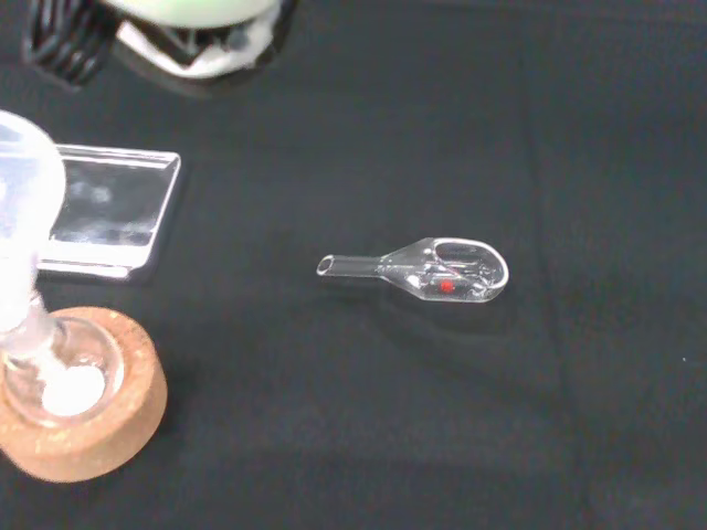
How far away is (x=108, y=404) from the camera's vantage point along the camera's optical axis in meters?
0.305

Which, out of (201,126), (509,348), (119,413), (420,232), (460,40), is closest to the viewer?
(119,413)

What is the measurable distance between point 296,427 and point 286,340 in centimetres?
5.1

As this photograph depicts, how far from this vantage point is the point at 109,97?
0.487m

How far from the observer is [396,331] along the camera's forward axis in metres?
0.370

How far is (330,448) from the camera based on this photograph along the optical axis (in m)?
0.326

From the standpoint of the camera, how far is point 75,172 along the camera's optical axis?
1.432 feet

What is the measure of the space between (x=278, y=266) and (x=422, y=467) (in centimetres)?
14.3

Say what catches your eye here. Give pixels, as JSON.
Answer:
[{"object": "cork ring", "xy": [124, 415]}]

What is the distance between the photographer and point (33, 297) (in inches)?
9.96

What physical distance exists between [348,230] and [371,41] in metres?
0.206

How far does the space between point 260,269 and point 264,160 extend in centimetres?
9.4

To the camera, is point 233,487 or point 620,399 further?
point 620,399

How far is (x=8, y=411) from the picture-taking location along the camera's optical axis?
0.300 m

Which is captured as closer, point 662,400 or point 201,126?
point 662,400

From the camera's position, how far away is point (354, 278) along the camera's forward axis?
1.285 feet

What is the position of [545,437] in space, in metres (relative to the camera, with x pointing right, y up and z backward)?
(0.093, -0.085, -0.335)

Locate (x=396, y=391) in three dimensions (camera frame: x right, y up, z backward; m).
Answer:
(0.020, -0.065, -0.348)
